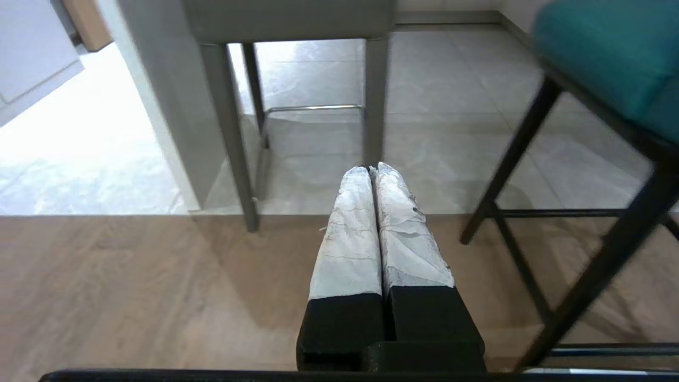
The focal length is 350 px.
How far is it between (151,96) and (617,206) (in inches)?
52.23

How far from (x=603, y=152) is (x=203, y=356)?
1433mm

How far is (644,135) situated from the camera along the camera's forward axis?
368mm

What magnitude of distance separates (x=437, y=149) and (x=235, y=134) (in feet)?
2.519

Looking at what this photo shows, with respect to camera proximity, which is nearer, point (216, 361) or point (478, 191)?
point (216, 361)

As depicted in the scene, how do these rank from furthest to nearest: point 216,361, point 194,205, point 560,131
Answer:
1. point 560,131
2. point 194,205
3. point 216,361

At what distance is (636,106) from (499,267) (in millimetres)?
599

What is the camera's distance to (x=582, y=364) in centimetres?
70.1

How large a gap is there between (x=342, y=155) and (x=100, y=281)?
2.679 ft

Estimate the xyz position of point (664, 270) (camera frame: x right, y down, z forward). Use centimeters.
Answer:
(82.6, 19.4, 86.4)

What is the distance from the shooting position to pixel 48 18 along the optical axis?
1636 mm

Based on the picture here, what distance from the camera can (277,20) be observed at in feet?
1.986

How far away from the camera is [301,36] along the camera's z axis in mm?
630

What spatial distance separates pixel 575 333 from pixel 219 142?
3.754 ft

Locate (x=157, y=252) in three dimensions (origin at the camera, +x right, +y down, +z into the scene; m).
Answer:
(-0.503, 0.159, 0.934)

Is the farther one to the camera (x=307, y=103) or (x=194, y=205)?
(x=307, y=103)

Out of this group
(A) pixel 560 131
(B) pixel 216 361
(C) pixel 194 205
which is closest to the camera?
(B) pixel 216 361

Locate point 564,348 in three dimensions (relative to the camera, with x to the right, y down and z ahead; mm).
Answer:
(403, 279, 611)

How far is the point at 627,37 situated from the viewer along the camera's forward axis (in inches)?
15.30

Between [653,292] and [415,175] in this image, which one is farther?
[415,175]

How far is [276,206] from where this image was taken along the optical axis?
1.056 m

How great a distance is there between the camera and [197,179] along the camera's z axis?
1018mm

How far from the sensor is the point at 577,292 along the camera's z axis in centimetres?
50.3
